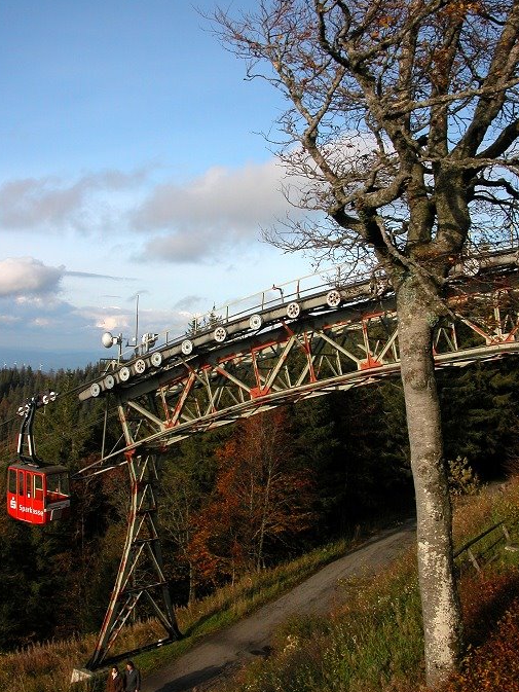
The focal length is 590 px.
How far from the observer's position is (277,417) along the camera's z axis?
3246 centimetres

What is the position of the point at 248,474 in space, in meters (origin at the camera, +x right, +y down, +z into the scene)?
(-0.61, 6.84, 31.90)

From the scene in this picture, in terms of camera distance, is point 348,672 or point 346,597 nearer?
point 348,672

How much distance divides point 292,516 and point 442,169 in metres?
26.7

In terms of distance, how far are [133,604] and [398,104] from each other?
58.9ft

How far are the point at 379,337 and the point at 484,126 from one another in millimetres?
12688

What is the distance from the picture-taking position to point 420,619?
9.87 metres

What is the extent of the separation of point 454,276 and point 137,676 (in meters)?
13.8

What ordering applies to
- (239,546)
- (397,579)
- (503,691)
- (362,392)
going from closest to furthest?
(503,691), (397,579), (239,546), (362,392)

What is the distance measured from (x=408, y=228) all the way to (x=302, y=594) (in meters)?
19.2

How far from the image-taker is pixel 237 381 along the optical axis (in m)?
17.8

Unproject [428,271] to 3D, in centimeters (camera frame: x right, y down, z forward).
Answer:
(175, -77, 619)

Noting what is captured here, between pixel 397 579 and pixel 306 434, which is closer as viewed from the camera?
pixel 397 579

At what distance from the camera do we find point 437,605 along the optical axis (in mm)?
6216

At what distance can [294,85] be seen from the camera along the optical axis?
23.4 ft

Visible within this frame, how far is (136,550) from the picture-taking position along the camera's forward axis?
2038 cm

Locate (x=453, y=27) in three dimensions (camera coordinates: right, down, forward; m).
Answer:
(2.24, -3.68, 6.77)

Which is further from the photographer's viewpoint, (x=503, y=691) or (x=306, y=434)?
(x=306, y=434)

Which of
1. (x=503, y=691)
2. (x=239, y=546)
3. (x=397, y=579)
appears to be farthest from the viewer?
(x=239, y=546)

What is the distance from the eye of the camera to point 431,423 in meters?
6.29

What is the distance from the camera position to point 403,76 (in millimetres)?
6800

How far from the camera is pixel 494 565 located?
13300 millimetres

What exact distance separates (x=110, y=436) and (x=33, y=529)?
13.5 meters
